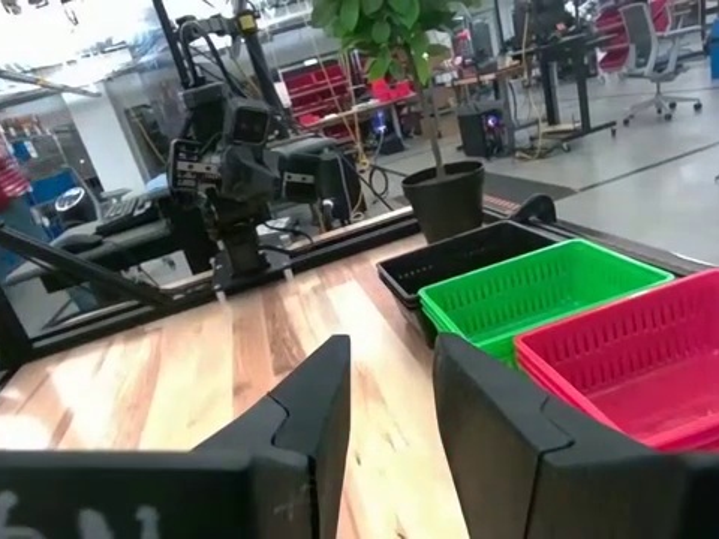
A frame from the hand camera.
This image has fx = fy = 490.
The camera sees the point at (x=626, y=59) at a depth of 5008 millimeters.
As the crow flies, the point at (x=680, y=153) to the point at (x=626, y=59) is 1640 millimeters.
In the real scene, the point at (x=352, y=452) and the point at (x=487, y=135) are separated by 5301 millimeters, point to point.
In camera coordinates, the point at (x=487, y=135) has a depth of 5231 millimeters.
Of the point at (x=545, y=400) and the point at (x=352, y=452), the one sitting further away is the point at (x=352, y=452).
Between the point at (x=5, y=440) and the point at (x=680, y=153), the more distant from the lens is the point at (x=680, y=153).
